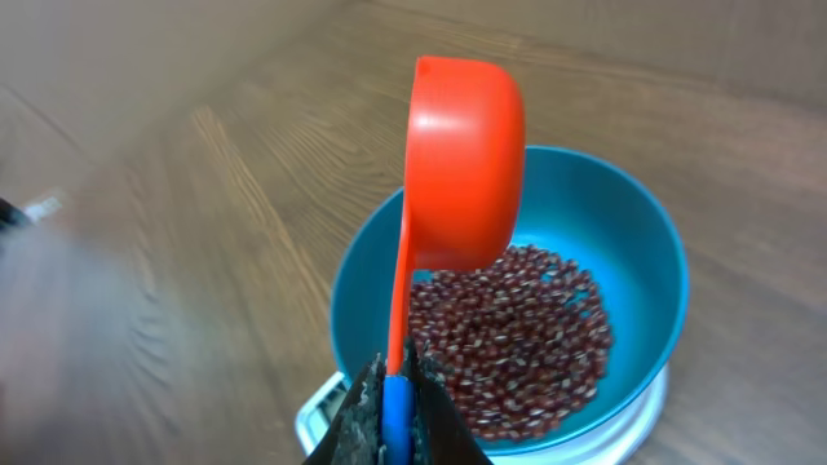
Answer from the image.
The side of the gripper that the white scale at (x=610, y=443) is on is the right.
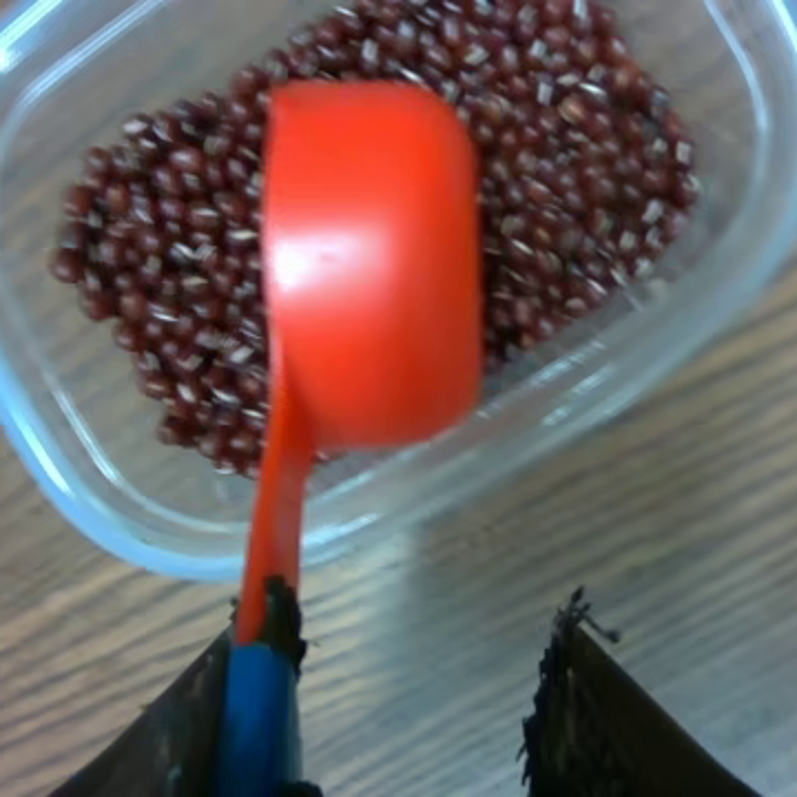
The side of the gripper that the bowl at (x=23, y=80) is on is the left.
